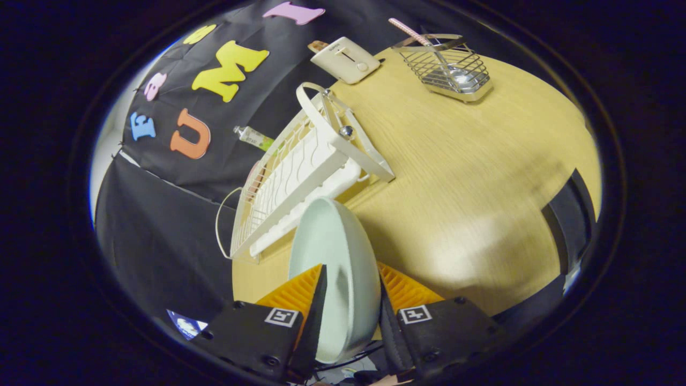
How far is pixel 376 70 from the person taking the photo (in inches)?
15.40

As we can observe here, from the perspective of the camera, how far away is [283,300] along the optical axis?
0.260 ft

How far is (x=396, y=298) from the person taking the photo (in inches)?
3.21

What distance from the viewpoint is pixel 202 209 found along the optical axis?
83.3cm

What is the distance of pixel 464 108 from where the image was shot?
142 millimetres

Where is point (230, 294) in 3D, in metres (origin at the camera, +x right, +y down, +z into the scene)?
(-0.761, 0.715, 0.731)

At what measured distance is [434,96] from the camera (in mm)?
184

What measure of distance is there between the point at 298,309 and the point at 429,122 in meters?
0.24

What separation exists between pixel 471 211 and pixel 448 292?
0.08 meters

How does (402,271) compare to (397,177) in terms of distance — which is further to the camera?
(397,177)

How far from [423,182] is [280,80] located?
818 millimetres

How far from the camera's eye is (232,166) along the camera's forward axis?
2.885 ft

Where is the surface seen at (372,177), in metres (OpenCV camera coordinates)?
(0.030, -0.029, 0.210)

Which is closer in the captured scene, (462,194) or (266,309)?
(266,309)

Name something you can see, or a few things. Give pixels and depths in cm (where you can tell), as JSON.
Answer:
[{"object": "rack", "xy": [300, 171]}, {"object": "tabletop", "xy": [471, 177], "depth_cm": 12.0}, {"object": "wire basket", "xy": [453, 73]}, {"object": "white toaster", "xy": [345, 60]}, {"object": "spoon", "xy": [410, 32]}]

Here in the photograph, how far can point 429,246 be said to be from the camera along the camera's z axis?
12.6 cm

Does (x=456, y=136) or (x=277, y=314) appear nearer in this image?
(x=277, y=314)

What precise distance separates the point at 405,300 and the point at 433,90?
28.5cm
